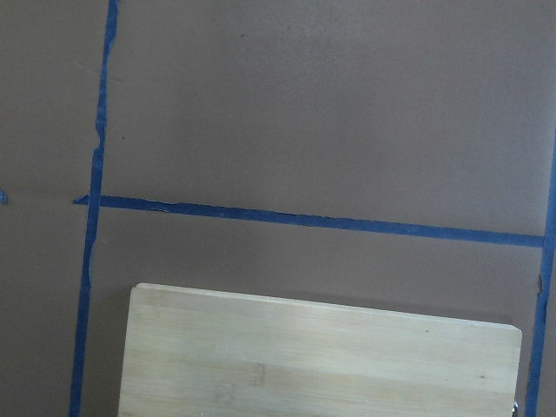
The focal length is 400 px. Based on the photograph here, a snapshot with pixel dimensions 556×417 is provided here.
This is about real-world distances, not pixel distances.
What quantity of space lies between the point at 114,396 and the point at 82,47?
31.7cm

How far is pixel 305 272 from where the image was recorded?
0.36 meters

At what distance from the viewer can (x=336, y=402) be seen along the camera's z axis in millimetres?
344

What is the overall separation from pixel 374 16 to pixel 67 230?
1.106 feet

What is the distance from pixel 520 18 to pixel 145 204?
376 mm

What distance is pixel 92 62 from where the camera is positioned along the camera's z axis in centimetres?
36.3

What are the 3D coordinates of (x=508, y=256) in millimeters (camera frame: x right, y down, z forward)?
(204, 44, 357)

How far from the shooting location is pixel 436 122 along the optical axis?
35.8cm

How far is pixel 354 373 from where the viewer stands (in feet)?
1.13

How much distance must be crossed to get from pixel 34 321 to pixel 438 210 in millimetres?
376

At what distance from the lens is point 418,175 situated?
358 millimetres

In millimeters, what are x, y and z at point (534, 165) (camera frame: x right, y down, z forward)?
(228, -37, 357)

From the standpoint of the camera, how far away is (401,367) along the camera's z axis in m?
0.34

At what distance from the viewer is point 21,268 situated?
14.27 inches

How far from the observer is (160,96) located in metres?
0.36

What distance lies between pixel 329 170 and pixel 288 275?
0.331 feet

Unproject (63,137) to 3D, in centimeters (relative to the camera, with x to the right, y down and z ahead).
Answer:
(-19.4, -6.3, 36.2)

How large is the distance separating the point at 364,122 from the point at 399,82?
0.05m
